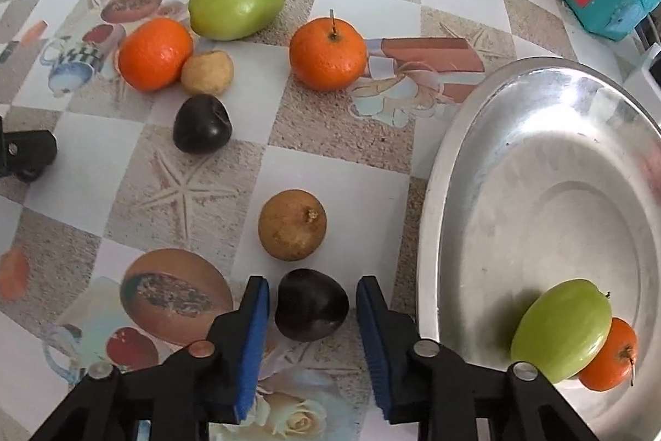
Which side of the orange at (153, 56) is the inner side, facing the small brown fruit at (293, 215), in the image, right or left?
right
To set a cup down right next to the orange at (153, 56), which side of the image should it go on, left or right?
left
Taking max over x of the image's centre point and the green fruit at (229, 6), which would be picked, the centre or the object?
the centre
